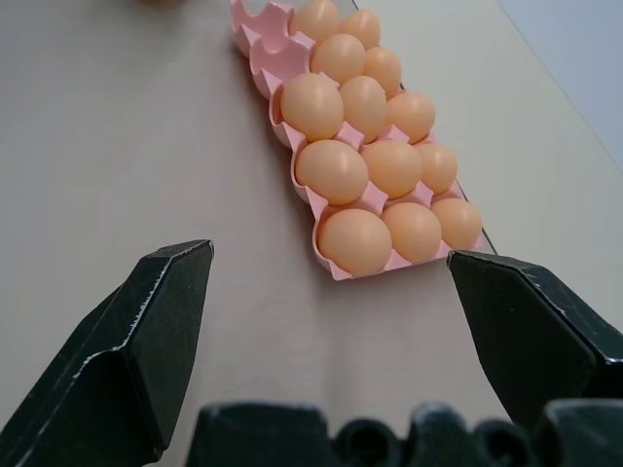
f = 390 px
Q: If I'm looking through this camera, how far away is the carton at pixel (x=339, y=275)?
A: about 20.7 cm
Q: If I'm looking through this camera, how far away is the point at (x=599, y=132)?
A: about 52.0 cm
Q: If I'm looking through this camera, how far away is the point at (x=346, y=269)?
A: about 21.0 cm
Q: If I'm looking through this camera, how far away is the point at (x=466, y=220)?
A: about 25.7 cm
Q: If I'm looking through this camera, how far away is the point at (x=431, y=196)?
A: about 26.5 cm
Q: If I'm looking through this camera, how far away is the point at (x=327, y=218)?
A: about 22.5 cm
